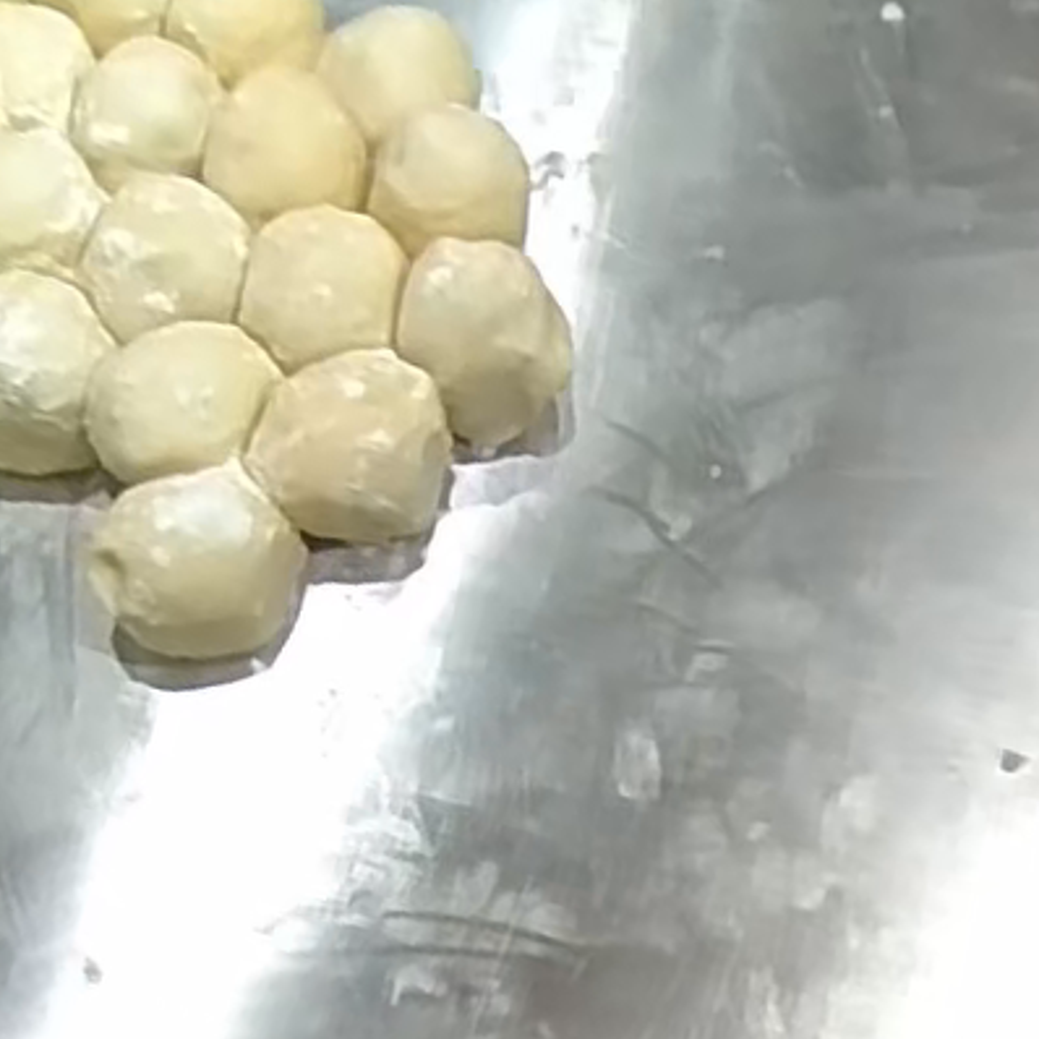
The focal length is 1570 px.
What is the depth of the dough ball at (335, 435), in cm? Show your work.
Endpoints: (243, 453), (452, 452)
True size ≈ 5.1 cm
Apparent size = sqrt((452 - 243)^2 + (453 - 452)^2) = 209 px
Distance from the camera = focal length * true size / apparent size = 1570 * 5.1 / 209 = 38.3 cm
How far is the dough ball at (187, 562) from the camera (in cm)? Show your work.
Endpoints: (90, 562), (307, 562)
True size ≈ 5.2 cm
Apparent size = 307 - 90 = 217 px
Distance from the camera = focal length * true size / apparent size = 1570 * 5.2 / 217 = 37.6 cm
